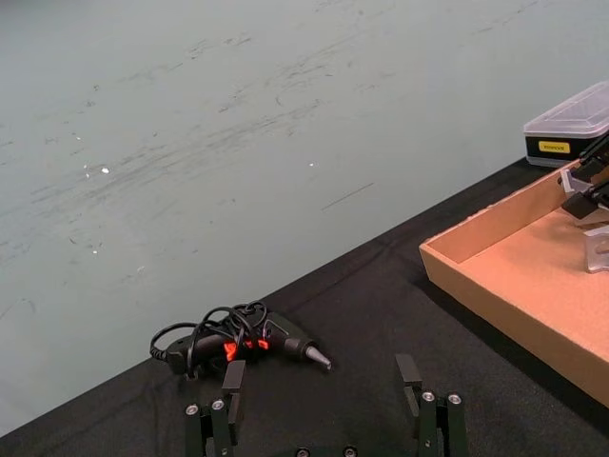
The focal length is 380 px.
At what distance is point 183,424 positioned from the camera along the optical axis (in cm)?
30.3

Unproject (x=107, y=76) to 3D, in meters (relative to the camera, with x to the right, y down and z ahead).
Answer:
(-0.297, -0.218, 0.555)

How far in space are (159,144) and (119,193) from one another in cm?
10.4

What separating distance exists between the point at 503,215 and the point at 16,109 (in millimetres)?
651

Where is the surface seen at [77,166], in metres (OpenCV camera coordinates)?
(-0.355, -0.088, 0.579)

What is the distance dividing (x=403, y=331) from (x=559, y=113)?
13.90 inches

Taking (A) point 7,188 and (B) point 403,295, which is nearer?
(B) point 403,295

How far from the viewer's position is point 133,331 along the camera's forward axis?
2.232 ft

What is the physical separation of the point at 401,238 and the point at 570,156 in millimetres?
217

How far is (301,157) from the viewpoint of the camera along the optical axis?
68.1cm

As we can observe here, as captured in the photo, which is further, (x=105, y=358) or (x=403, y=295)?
(x=105, y=358)

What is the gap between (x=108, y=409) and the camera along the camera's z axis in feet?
1.154

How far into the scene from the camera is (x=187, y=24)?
56.7cm

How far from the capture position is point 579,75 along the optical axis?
811 mm

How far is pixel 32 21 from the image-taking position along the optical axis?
0.511 m

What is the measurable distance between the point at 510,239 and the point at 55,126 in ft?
2.049

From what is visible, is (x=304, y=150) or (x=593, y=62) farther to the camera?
(x=593, y=62)

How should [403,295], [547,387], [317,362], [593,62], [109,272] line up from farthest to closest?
[593,62], [109,272], [403,295], [317,362], [547,387]

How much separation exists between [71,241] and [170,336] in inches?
9.58

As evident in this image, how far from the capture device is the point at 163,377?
0.362 meters

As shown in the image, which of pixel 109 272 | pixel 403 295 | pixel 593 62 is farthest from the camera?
pixel 593 62

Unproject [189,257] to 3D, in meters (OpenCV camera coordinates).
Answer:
(-0.208, 0.062, 0.672)

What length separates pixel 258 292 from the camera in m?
0.733
